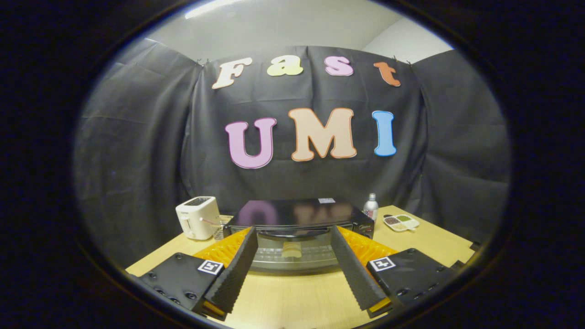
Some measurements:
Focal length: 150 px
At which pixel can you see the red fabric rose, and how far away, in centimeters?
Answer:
No red fabric rose visible
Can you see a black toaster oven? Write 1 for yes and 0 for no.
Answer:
1
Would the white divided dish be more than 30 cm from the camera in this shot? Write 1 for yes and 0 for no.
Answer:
1
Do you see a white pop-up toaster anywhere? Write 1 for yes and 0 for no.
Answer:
1
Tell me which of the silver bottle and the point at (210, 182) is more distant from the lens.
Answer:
The point at (210, 182)
